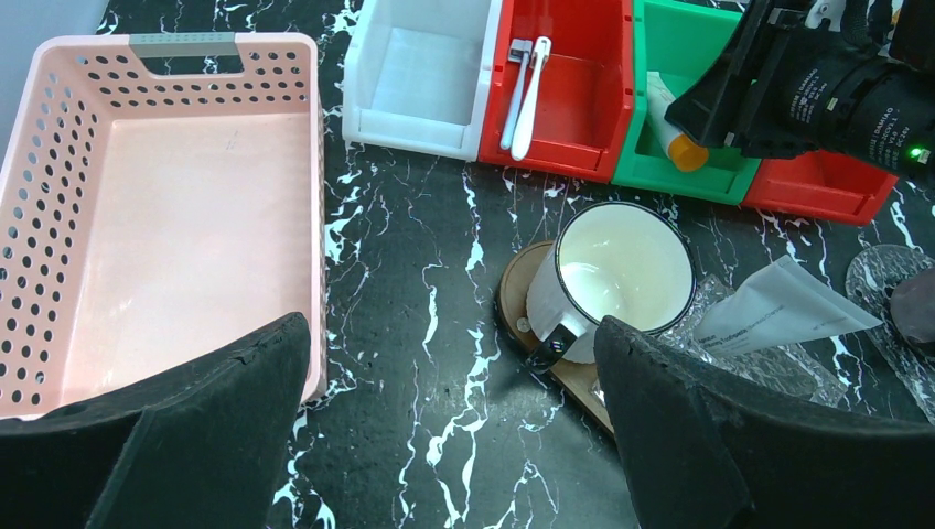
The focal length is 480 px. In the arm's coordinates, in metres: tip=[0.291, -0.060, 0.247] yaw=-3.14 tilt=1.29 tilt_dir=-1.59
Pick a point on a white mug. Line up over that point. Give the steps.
White mug: at (614, 270)
Spot straight below the gripper: (428, 415)
Offset right in the image ~ 0.110 m
Offset up in the image ~ 0.075 m
Image right, in the arm's axes = (cos(yaw), sin(yaw)) = (cos(-3.14), sin(-3.14)) = (-1.000, -0.002)
Image up, in the arm's axes = (-sin(yaw), cos(yaw)) = (0.002, -1.000)
Move = offset right * image right + offset up * image up = 0.110 * (-1.000, -0.002) + 0.075 * (0.002, -1.000) = (-0.110, -0.075) m
Target = tip + move = (0.291, -0.060) + (-0.110, -0.075) = (0.181, -0.135) m
Length of the move = sqrt((-0.110)**2 + (-0.075)**2) = 0.133 m
Lined up already (within 0.02 m)? 0.133 >= 0.02, so no
